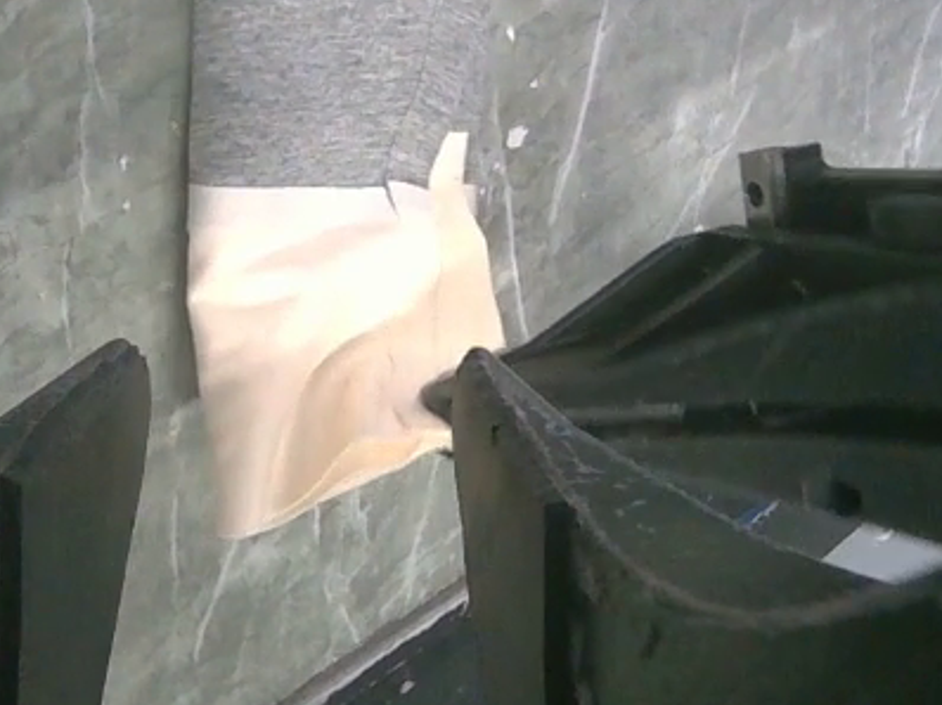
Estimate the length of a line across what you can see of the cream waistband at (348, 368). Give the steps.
Physical size ≈ 6.8 cm
Edges: (312, 187), (371, 482)
Size in pixels = √((371 - 312)² + (482 - 187)²) = 301 px
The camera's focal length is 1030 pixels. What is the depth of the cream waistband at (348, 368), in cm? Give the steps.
Depth = focal length · physical size / size in pixels = 1030 · 6.8 / 301 = 23.3 cm
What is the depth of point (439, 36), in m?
0.244
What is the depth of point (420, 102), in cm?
24.4
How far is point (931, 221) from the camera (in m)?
0.185
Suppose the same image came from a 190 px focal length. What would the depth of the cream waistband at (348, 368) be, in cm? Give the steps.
Depth = focal length · physical size / size in pixels = 190 · 6.8 / 301 = 4.3 cm
